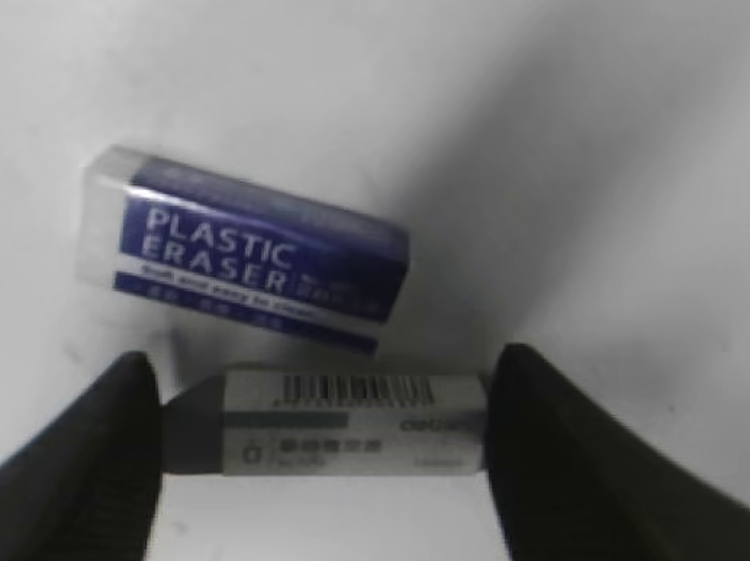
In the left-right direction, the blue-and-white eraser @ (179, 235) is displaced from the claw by 23 millimetres to the left.
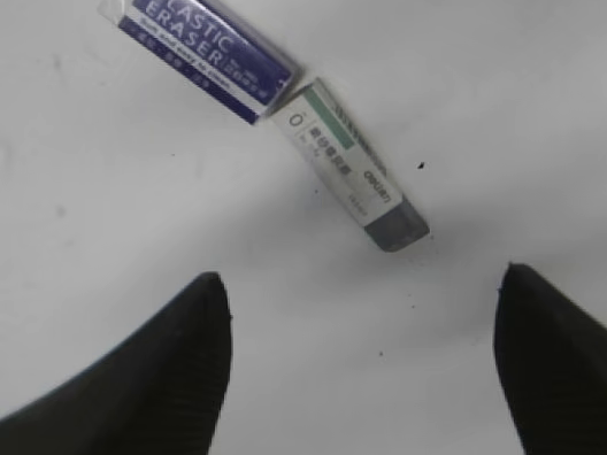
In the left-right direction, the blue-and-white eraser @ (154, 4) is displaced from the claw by 54 millimetres to the left.
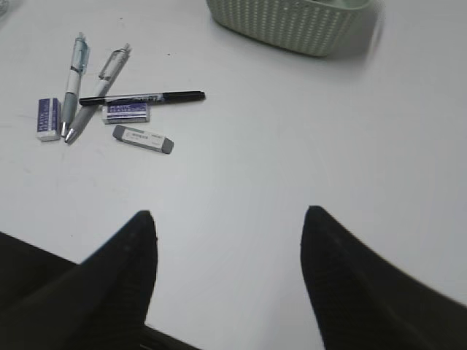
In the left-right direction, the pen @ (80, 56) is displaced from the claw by 174 millimetres to the left.
